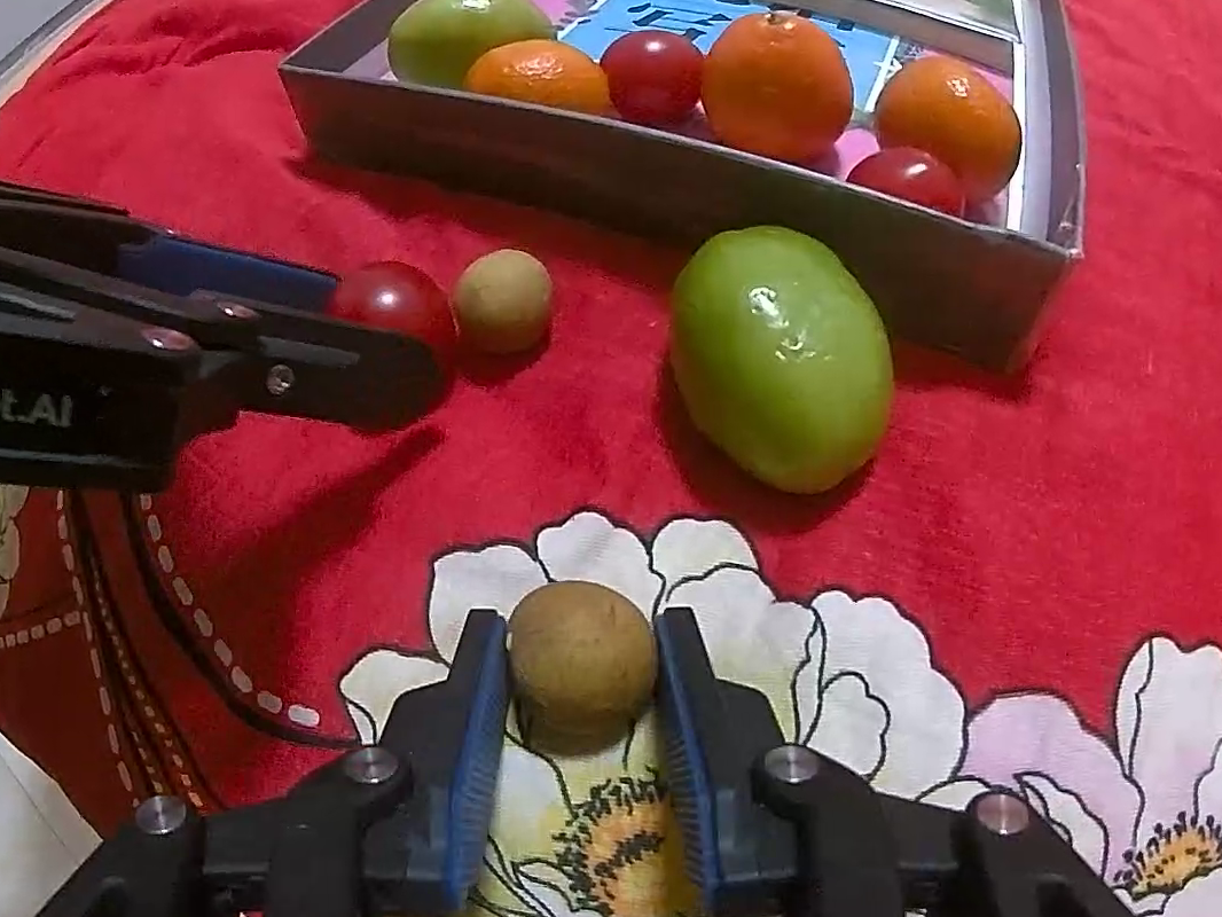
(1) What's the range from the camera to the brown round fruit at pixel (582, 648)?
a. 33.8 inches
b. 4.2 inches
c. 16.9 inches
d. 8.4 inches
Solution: b
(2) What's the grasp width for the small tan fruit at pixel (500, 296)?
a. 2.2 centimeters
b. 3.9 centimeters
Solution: a
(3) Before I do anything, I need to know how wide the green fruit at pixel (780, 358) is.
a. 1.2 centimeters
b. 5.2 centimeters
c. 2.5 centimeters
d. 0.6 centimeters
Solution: b
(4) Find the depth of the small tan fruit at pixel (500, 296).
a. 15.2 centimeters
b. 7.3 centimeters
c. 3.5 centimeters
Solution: a
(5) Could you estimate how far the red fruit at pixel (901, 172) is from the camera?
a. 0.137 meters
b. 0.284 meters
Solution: a
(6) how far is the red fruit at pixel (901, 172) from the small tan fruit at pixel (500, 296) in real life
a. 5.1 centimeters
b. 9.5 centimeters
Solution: b
